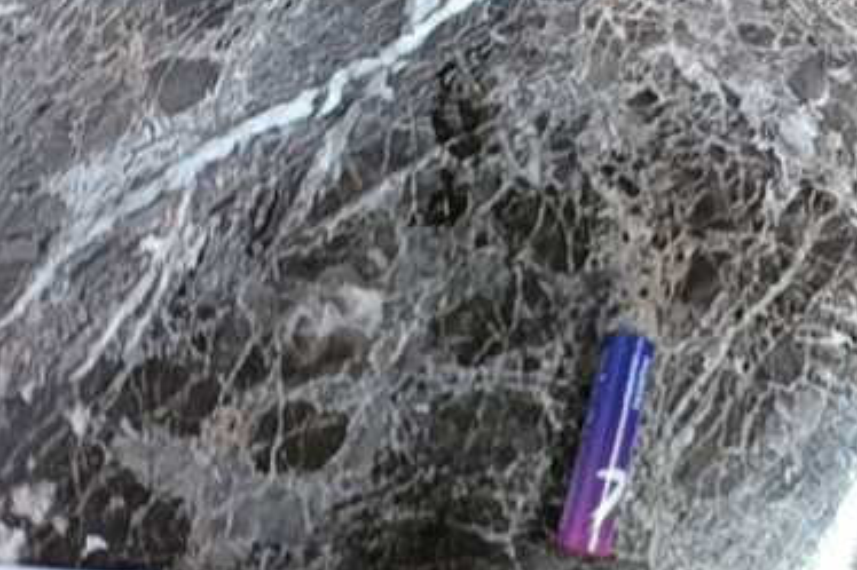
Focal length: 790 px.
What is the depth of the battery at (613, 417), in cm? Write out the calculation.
True size: about 4.4 cm
Edge pixels: (582, 552), (633, 334)
Size in the image = sqrt((633 - 582)^2 + (552 - 334)^2) = 224 px
Depth = focal length * true size / size in the image = 790 * 4.4 / 224 = 15.5 cm
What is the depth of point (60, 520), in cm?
13.0
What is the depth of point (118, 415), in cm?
13.9
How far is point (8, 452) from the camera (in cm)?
13.3
